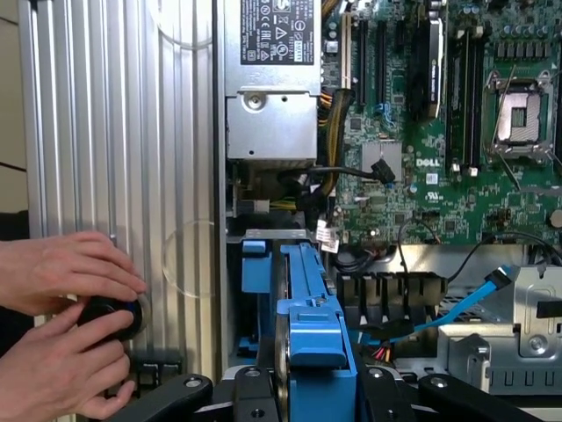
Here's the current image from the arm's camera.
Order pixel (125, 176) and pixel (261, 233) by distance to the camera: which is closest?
pixel (261, 233)

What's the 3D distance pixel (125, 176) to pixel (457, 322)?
15.6 in

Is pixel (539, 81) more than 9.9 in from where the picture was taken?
yep

